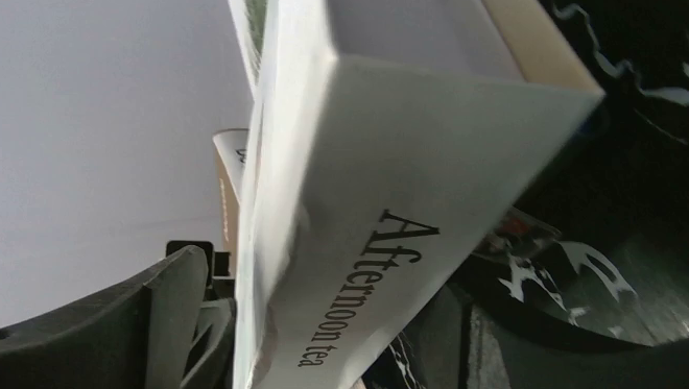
<question>At what distance from the camera does the surface at (68, 362) appear, in centimetres?</question>
<answer>~6.7 cm.</answer>
<question>What distance is the surface at (429, 302) from the camera at, in centimetres?</question>
<answer>~11.6 cm.</answer>
<question>From where this photo was taken, how far away is the surface at (111, 17), in centimetres?</question>
<answer>~54.4 cm.</answer>
